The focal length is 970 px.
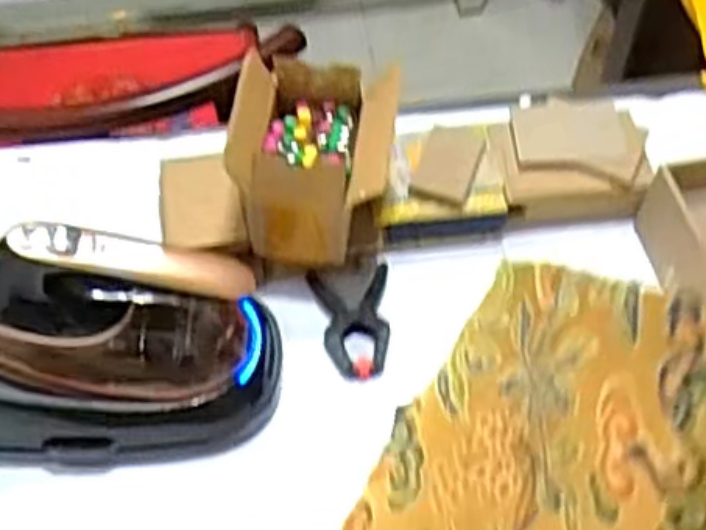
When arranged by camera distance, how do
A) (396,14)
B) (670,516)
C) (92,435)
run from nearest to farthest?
1. (670,516)
2. (92,435)
3. (396,14)

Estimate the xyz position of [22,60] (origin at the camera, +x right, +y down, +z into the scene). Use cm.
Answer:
(-46.1, -28.6, 135.4)

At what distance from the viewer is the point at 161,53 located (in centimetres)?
143.3

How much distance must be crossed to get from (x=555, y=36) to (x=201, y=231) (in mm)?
1488

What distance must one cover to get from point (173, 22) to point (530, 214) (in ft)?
4.939

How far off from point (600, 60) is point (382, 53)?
0.558 m

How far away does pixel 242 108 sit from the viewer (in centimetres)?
78.0

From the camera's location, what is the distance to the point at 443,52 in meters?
2.211

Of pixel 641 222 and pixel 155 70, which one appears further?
pixel 155 70

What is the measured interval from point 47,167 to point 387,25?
1348 millimetres

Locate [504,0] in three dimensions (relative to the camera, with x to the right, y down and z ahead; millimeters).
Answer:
(334, -584, 2158)

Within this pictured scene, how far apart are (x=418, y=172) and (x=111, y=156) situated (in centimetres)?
31.4

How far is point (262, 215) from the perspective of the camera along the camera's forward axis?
797mm

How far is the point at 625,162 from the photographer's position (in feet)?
2.937

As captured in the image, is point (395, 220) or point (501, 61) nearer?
point (395, 220)

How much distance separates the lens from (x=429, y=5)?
84.98 inches

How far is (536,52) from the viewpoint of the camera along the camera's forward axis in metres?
2.182

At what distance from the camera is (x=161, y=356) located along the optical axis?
2.582ft

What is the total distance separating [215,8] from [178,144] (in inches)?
50.96

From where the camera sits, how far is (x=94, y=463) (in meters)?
0.777

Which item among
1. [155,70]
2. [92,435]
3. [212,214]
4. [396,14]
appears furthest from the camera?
[396,14]

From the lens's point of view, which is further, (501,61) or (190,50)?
(501,61)

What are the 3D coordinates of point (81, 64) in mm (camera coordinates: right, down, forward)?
(-386, -285, 1381)
